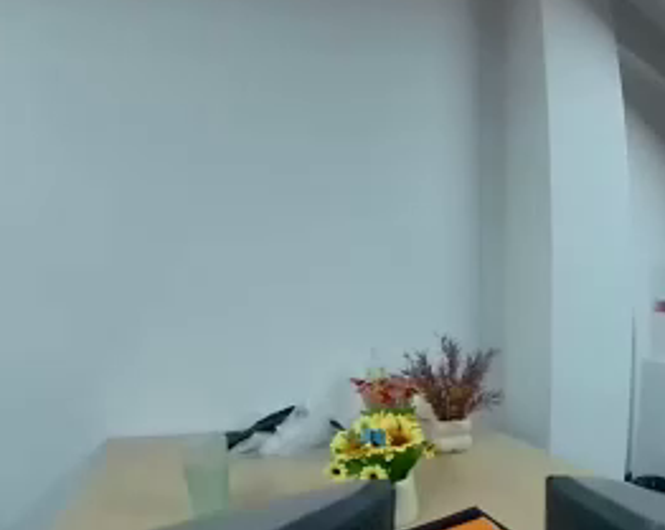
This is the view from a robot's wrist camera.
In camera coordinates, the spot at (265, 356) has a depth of 1.14m.
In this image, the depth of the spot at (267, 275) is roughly 1.16m.
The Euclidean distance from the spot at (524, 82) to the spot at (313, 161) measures 0.94m.
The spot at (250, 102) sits 1.19m from the camera.
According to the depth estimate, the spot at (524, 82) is 1.38m from the camera.
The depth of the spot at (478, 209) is 1.39m.
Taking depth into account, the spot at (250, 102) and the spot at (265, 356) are 0.75m apart.
